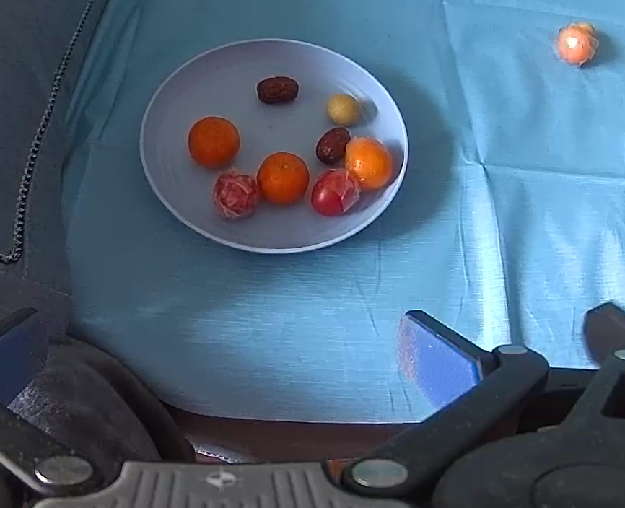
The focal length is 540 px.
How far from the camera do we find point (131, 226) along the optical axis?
358 millimetres

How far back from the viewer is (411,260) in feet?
1.24

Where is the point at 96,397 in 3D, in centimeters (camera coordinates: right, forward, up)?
(-11.8, 27.7, -8.4)

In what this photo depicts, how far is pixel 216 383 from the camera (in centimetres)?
33.1

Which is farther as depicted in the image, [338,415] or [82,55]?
[82,55]

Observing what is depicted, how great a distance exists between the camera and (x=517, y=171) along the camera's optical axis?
1.363 ft

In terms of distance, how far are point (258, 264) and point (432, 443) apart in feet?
0.96

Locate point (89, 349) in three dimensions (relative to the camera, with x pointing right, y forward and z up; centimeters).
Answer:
(-13.7, 31.2, -6.3)

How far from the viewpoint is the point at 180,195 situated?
0.36m

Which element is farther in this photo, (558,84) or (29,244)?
(558,84)

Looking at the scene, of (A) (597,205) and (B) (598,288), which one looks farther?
(A) (597,205)

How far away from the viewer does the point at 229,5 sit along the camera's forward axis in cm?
47.7

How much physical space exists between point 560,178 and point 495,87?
106 mm

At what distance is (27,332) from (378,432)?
258 millimetres

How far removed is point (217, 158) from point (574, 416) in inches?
13.09

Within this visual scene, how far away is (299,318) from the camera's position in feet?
1.15

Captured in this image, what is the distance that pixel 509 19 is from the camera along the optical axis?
0.50 m

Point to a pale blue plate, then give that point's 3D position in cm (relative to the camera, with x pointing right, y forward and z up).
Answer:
[169, 108], at (-10.8, 39.0, 11.1)
